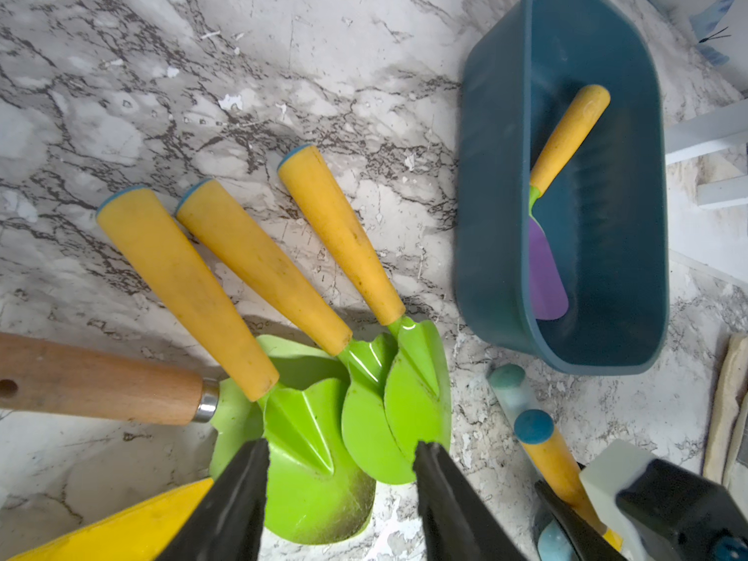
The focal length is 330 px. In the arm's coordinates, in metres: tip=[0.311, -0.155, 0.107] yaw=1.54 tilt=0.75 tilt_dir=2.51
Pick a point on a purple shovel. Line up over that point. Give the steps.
Purple shovel: pixel (549, 297)
Going straight down, the gripper lands at: (273, 403)
Error right in the picture ≈ 0.224 m
Error up in the picture ≈ 0.051 m
Picture right, in the arm's axes = (cos(yaw), sin(yaw)) = (cos(1.54), sin(1.54)) = (0.031, 1.000)
Picture up, in the arm's axes = (-sin(yaw), cos(yaw)) = (-1.000, 0.031)
Move = error right · picture right + error up · picture up = 0.224 · (0.031, 1.000) + 0.051 · (-1.000, 0.031) = (-0.044, 0.226) m
New position = tip + move = (0.311, -0.155) + (-0.044, 0.226) = (0.267, 0.071) m
Length of the move = √((-0.044)² + 0.226²) = 0.230 m
Already lined up (within 0.02 m)? 0.230 ≥ 0.02, so no
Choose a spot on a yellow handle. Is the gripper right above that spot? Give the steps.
Yellow handle: pixel (304, 173)
Going straight down, the gripper lands at: (273, 403)
Error right in the picture ≈ 0.013 m
Error up in the picture ≈ 0.106 m
Picture right, in the arm's axes = (cos(yaw), sin(yaw)) = (cos(1.54), sin(1.54)) = (0.031, 1.000)
Picture up, in the arm's axes = (-sin(yaw), cos(yaw)) = (-1.000, 0.031)
Move = error right · picture right + error up · picture up = 0.013 · (0.031, 1.000) + 0.106 · (-1.000, 0.031) = (-0.106, 0.016) m
New position = tip + move = (0.311, -0.155) + (-0.106, 0.016) = (0.205, -0.139) m
Length of the move = √((-0.106)² + 0.016²) = 0.107 m
Lined up (within 0.02 m)? 0.107 ≥ 0.02, so no
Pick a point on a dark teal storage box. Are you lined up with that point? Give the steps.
Dark teal storage box: pixel (562, 42)
Going straight down, the gripper lands at: (273, 403)
Error right in the picture ≈ 0.222 m
Error up in the picture ≈ 0.238 m
Picture right, in the arm's axes = (cos(yaw), sin(yaw)) = (cos(1.54), sin(1.54)) = (0.031, 1.000)
Picture up, in the arm's axes = (-sin(yaw), cos(yaw)) = (-1.000, 0.031)
Move = error right · picture right + error up · picture up = 0.222 · (0.031, 1.000) + 0.238 · (-1.000, 0.031) = (-0.231, 0.229) m
New position = tip + move = (0.311, -0.155) + (-0.231, 0.229) = (0.080, 0.074) m
Length of the move = √((-0.231)² + 0.229²) = 0.325 m
Lined up (within 0.02 m)? 0.325 ≥ 0.02, so no
